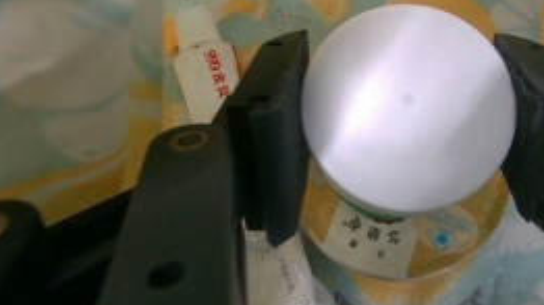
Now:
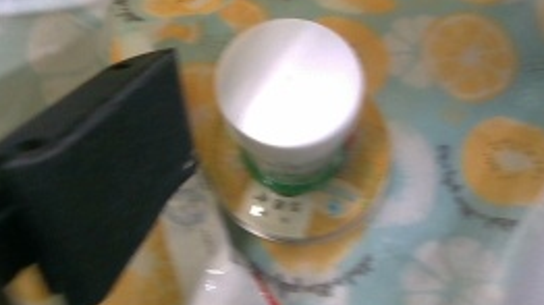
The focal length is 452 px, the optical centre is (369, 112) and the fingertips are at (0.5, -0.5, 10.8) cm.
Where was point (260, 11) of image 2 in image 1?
out of view
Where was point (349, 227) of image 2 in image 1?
[459, 259]
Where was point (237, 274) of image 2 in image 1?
out of view
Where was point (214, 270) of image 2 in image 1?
out of view
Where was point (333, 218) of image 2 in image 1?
[441, 254]
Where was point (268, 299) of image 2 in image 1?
out of view
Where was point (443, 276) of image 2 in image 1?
out of view
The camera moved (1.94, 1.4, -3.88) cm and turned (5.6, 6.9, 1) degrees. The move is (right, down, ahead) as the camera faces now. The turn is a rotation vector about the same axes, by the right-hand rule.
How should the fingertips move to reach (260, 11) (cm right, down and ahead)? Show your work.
Match in image 1: out of view, so can't triangulate
Estimated depth ≈ 22.5 cm
Right of the camera = (x − centre x) × depth ÷ focal length = (260 − 369) × 22.5 ÷ 452 = -5.4 cm
Down from the camera = (y − centre y) × depth ÷ focal length = (11 − 112) × 22.5 ÷ 452 = -5.0 cm
From the fingertips = (right, down, depth) − fingertips = (-5.4, -5.0, 22.5) − (0.5, -0.5, 10.8) = (-5.9, -4.5, 11.7) cm
Between the fingers? no
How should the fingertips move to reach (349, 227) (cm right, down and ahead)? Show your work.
Match in image 1: (459, 259)
Lens distortion: small
Without the rotation = (459, 259) rotated by (-5.6, -6.9, -1) degrees = (409, 305)
Disparity in y = 305 − 227 = 78 px
Pixels from centre = 305 − 112 = 193 px
Depth = (focal length × move down − pixels from centre × move ahead) ÷ disparity = (452 × 1.4 − 193 × (-3.88)) ÷ 78 = (632.8 − (-748.84)) ÷ 78 = 1381.64 ÷ 78 = 17.7 cm
Right of the camera = (x − centre x) × depth ÷ focal length = (349 − 369) × 17.7 ÷ 452 = -0.8 cm
Down from the camera = (y − centre y) × depth ÷ focal length = (227 − 112) × 17.7 ÷ 452 = 4.5 cm
From the fingertips = (right, down, depth) − fingertips = (-0.8, 4.5, 17.7) − (0.5, -0.5, 10.8) = (-1.3, 5.0, 6.9) cm
Between the fingers? no
